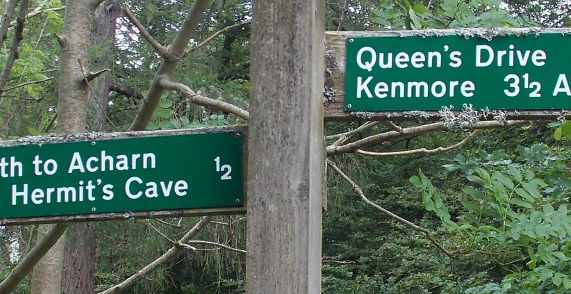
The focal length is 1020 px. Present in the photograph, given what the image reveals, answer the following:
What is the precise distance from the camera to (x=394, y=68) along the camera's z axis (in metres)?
2.09

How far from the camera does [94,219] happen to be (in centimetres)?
225

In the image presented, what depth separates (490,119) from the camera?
208 cm

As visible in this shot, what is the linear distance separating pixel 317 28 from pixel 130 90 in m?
10.0

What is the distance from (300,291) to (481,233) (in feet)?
10.5

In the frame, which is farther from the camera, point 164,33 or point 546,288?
point 164,33

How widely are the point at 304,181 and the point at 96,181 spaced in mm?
538

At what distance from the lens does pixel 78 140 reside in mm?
2222

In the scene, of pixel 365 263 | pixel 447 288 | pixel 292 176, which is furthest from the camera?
pixel 365 263

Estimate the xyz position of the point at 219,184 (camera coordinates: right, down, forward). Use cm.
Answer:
(-13, 8, 209)

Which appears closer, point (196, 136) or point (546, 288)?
point (196, 136)

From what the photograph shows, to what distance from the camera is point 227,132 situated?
209 cm

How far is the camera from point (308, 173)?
189 cm

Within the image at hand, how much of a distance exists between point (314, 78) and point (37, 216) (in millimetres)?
697

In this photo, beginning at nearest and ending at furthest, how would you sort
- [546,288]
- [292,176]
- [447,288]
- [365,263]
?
[292,176] < [546,288] < [447,288] < [365,263]

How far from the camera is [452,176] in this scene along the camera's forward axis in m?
11.6

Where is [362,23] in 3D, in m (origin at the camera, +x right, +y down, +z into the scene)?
(0.92, -1.46, 12.26)

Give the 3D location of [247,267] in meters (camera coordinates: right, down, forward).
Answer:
(-0.07, 0.22, 1.85)

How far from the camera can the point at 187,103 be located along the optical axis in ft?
32.6

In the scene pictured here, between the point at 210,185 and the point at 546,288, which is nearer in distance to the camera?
the point at 210,185

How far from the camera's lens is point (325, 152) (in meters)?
2.14

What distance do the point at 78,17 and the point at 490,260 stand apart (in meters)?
6.59

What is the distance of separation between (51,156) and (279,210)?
615 millimetres
